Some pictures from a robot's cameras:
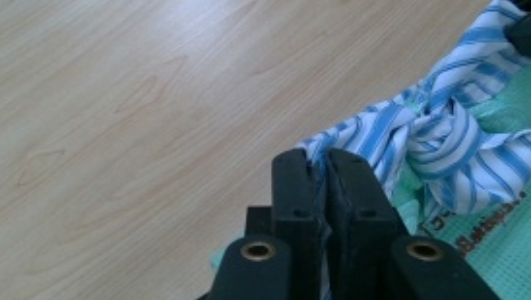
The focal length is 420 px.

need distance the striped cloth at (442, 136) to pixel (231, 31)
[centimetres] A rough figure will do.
20 centimeters

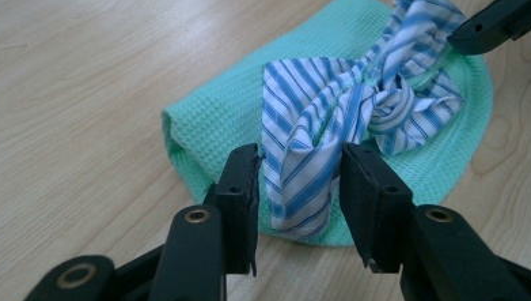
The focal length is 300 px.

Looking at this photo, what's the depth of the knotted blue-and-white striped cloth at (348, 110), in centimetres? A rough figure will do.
11 centimeters

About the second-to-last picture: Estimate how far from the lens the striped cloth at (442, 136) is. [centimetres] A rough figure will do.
13 centimeters

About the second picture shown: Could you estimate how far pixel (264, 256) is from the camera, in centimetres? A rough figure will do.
13 centimeters

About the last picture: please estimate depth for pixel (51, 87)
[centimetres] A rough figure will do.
19 centimeters

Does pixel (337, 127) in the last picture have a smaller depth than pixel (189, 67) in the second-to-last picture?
yes

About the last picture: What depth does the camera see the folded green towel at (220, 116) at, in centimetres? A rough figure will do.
14 centimeters

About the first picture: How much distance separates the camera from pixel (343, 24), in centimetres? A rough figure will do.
29 centimeters

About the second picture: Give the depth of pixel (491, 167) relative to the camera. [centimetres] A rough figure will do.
15 centimeters

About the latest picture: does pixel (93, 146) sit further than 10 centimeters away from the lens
yes

